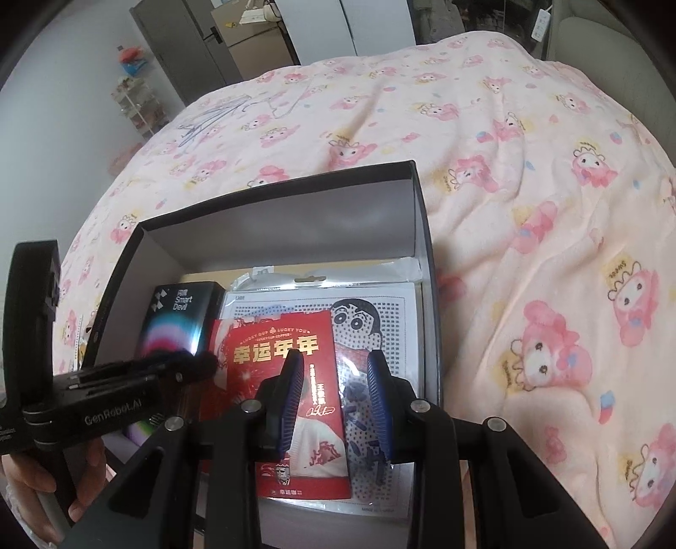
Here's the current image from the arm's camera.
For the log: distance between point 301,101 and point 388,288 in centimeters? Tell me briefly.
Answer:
It's about 57.1 cm.
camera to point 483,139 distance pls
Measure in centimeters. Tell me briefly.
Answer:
Maybe 29.5 cm.
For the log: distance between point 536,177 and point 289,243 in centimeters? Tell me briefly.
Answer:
About 31.8 cm apart.
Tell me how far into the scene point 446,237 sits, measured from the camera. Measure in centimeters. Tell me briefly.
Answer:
Roughly 23.8 cm.
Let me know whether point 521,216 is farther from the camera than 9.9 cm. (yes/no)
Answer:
Yes.
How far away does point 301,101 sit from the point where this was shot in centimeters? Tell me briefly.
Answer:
I'd say 51.9 cm.
